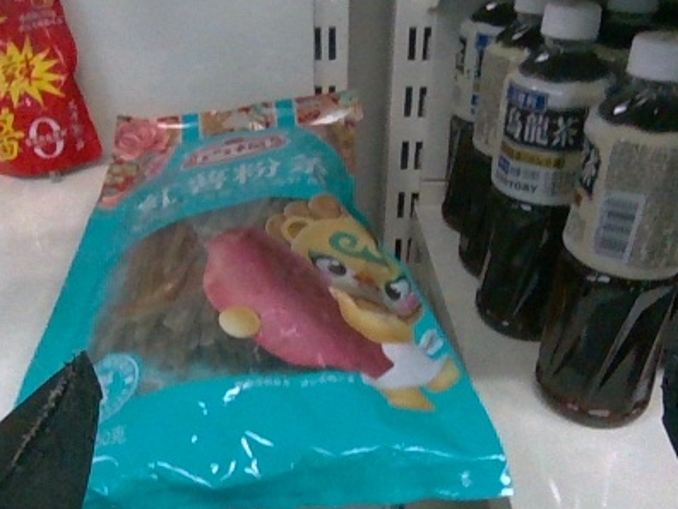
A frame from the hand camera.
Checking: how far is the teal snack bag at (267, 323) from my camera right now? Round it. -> around 32 cm
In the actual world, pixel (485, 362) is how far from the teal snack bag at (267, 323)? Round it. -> around 17 cm
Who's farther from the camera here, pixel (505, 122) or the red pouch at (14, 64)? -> the red pouch at (14, 64)
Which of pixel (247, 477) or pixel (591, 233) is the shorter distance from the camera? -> pixel (247, 477)
